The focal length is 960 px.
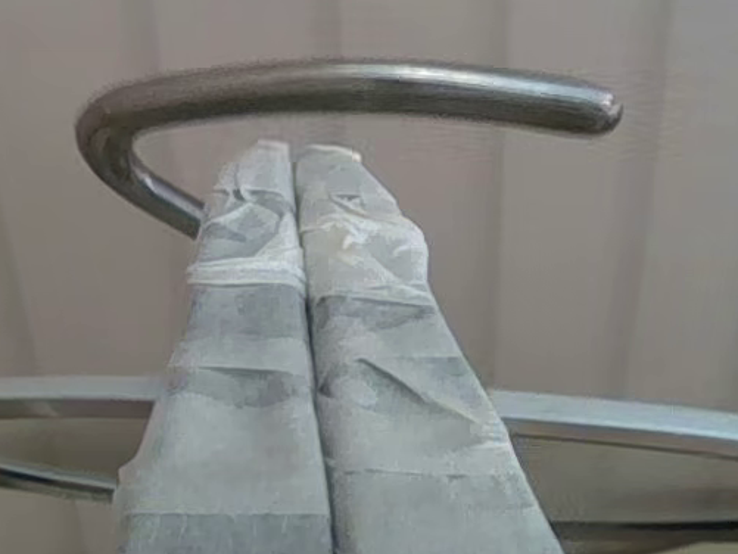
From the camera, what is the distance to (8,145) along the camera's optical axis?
358 mm

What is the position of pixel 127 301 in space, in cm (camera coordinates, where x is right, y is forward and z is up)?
(-10.5, 40.9, -1.1)

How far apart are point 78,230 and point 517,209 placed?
0.196 metres

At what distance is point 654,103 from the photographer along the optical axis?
44.5 centimetres

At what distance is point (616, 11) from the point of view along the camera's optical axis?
1.366ft

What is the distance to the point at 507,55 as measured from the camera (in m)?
0.410

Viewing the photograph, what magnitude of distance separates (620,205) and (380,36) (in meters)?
0.149

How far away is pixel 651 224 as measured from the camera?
0.478 meters

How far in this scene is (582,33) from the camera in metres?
0.417

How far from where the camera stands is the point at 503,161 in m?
0.434

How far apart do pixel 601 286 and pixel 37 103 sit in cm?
28.1

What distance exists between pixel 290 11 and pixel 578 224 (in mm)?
175

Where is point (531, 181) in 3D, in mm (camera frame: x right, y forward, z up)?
(70, 444, 43)

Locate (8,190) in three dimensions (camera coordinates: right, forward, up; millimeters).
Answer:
(-144, 366, 34)

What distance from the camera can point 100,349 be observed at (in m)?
0.416

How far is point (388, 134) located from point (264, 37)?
0.069 m

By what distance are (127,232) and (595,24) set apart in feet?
0.701

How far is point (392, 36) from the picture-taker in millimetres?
389
